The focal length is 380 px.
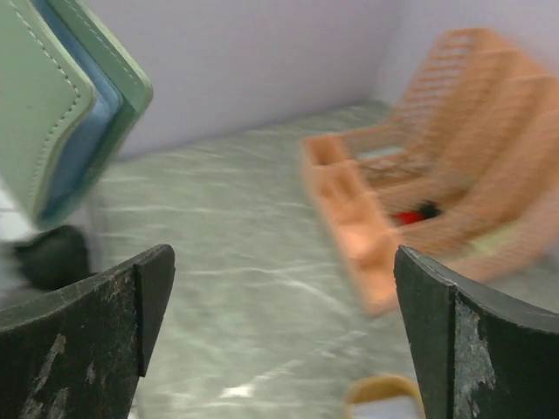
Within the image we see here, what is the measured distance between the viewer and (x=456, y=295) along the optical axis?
3.50 inches

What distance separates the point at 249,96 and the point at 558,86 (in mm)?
557

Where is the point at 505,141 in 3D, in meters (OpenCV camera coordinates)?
(0.384, -0.115, 0.621)

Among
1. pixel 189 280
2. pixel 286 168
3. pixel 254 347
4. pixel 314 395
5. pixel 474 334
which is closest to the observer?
pixel 474 334

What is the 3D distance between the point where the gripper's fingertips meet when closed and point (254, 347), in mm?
429

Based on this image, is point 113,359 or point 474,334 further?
point 113,359

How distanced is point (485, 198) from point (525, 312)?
0.581 metres

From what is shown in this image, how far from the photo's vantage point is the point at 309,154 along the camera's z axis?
0.695m

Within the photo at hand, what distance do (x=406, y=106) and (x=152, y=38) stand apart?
47.2cm

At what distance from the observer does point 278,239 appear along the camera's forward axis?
662 millimetres

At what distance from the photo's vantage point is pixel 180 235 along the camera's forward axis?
66.1cm

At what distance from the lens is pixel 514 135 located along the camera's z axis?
0.610m

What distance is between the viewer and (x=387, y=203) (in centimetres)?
65.2

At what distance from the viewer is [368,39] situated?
0.843m

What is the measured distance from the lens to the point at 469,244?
662mm

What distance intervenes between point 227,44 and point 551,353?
0.753 meters

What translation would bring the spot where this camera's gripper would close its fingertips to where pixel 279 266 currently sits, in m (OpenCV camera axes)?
(0.000, 0.076, 0.477)

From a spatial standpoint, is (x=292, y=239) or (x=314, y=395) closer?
(x=314, y=395)

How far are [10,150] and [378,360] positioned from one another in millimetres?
520

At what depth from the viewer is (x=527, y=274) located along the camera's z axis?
2.070 feet

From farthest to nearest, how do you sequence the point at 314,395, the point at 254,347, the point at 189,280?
the point at 189,280, the point at 254,347, the point at 314,395

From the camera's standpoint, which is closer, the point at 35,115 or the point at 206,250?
the point at 35,115

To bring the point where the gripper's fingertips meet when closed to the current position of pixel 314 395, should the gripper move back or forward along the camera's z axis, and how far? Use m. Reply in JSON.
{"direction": "forward", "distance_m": 0.349}

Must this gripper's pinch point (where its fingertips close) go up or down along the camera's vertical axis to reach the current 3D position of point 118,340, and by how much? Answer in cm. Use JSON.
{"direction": "down", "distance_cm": 1.8}

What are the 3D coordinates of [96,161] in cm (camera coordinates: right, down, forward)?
(-6.0, -1.6, 12.7)

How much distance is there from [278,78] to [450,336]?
793 millimetres

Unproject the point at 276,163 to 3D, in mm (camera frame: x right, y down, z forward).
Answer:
(-5, -95, 789)
